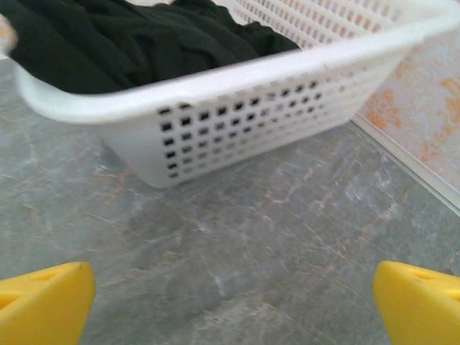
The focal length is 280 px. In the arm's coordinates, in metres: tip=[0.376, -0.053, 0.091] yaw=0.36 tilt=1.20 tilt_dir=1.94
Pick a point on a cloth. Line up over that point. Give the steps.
Cloth: pixel (82, 46)
Spot straight below the gripper: (237, 332)
Error right in the picture ~ -0.071 m
Error up in the picture ~ 0.095 m
Picture right, in the arm's axes = (cos(yaw), sin(yaw)) = (cos(0.36), sin(0.36)) = (0.936, 0.352)
Picture up, in the arm's axes = (-sin(yaw), cos(yaw)) = (-0.352, 0.936)
Move = error right * picture right + error up * picture up = -0.071 * (0.936, 0.352) + 0.095 * (-0.352, 0.936) = (-0.100, 0.064) m
New position = tip + move = (0.376, -0.053) + (-0.100, 0.064) = (0.276, 0.011) m
Length of the move = sqrt((-0.100)**2 + 0.064**2) = 0.119 m
Lined up already (within 0.02 m)? 0.119 >= 0.02, so no
